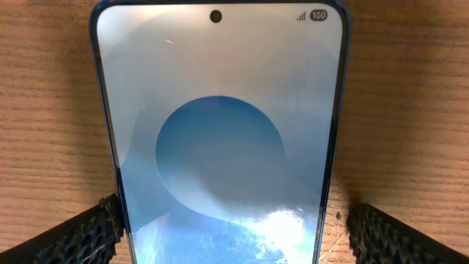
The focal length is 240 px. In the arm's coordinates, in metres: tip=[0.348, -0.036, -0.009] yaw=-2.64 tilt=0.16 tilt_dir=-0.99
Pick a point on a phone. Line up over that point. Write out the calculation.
Phone: at (220, 70)
Where the gripper would land: (234, 216)
Offset right in the image ≈ -0.003 m
Offset up in the image ≈ 0.057 m
Image right, in the arm's axes = (cos(yaw), sin(yaw)) = (cos(-2.64), sin(-2.64)) = (-0.877, -0.481)
Image up, in the arm's axes = (-sin(yaw), cos(yaw)) = (0.481, -0.877)
Move = offset right × image right + offset up × image up = -0.003 × (-0.877, -0.481) + 0.057 × (0.481, -0.877) = (0.030, -0.049) m
Target = tip + move = (0.348, -0.036) + (0.030, -0.049) = (0.378, -0.085) m
Length of the move = √(0.030² + (-0.049)²) = 0.057 m
Lined up before the move (within 0.02 m)? 0.057 ≥ 0.02, so no
